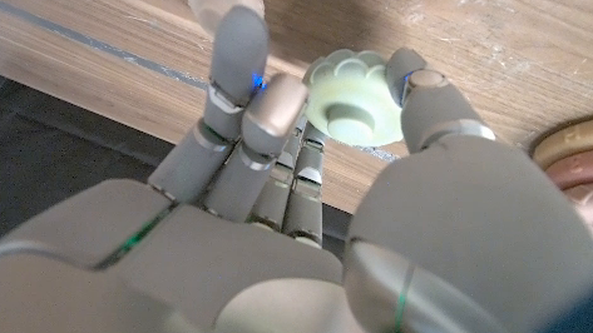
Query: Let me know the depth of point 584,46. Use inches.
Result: 5.6 inches.
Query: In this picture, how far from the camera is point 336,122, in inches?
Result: 5.4 inches.
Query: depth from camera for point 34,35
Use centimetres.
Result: 31.7 centimetres.
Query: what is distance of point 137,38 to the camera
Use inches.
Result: 10.1 inches.
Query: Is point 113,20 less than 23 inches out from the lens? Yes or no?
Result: Yes.
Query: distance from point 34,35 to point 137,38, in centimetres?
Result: 17.5 centimetres.
